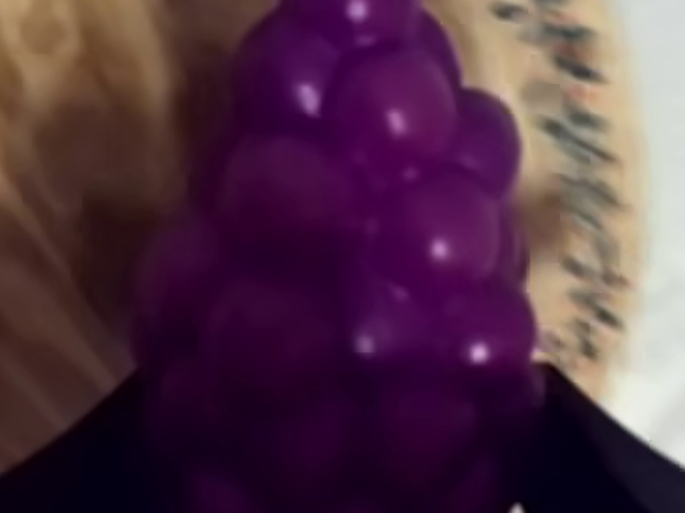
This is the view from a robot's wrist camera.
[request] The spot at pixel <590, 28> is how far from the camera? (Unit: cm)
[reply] 18.0 centimeters
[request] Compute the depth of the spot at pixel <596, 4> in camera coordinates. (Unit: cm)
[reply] 17.9 centimeters
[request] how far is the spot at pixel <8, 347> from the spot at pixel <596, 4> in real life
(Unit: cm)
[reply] 17.6 centimeters
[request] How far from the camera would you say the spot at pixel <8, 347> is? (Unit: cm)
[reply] 16.4 centimeters
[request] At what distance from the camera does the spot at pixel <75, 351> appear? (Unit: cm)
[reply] 16.8 centimeters
